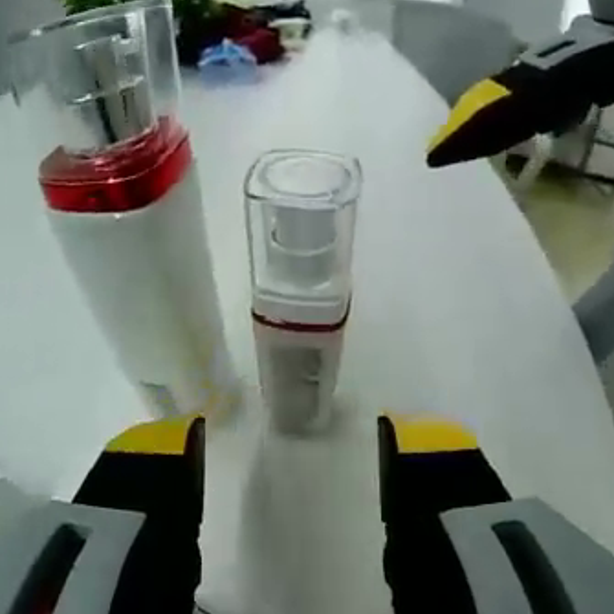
Measured from the camera, the farther of the white table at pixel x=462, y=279 and the small bottle at pixel x=301, y=294 is the white table.
From the image, the width of the small bottle at pixel x=301, y=294 is estimated at 2.7 cm.
distance from the tall bottle at pixel x=129, y=215 to the small bottle at pixel x=301, y=294 is roughly 4.8 cm
